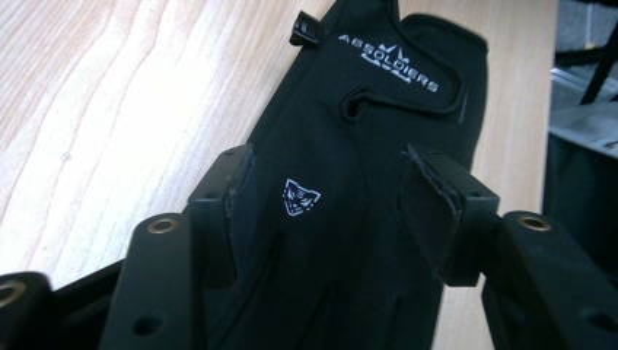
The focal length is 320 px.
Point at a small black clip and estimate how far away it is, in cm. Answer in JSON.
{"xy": [305, 31], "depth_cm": 15.1}
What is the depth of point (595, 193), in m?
0.204
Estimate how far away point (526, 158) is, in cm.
18.0
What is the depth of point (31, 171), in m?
0.141
